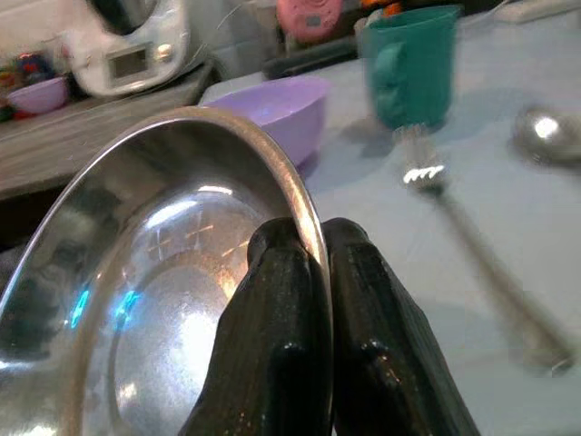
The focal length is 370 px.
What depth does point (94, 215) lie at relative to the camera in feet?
0.561

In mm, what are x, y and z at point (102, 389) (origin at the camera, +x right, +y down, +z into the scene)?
(-81, 75, 157)

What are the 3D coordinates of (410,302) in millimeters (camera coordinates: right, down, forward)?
(22, 16, 67)

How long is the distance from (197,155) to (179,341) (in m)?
0.073

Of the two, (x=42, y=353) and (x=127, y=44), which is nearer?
(x=42, y=353)

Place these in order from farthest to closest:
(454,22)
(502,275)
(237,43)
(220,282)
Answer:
(237,43) > (454,22) > (502,275) > (220,282)

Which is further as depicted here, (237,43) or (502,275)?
(237,43)

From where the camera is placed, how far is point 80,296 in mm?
173

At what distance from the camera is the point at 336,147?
35.4cm

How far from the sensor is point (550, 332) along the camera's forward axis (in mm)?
153

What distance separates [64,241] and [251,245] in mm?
125

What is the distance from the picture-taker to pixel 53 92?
0.907 m

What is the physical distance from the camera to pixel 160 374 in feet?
0.463

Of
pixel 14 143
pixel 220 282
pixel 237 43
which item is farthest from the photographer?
pixel 237 43

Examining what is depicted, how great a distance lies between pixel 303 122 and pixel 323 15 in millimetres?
510

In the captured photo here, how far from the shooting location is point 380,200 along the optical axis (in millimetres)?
258

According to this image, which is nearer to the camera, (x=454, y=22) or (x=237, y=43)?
(x=454, y=22)

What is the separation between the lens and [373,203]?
25.7 centimetres

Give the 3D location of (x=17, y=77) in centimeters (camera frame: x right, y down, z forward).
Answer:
(-72.0, -36.1, 96.5)

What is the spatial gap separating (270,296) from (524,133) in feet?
0.952

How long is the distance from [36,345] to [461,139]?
319 mm

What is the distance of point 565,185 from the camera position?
0.229m

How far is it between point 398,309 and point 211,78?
34.43 inches
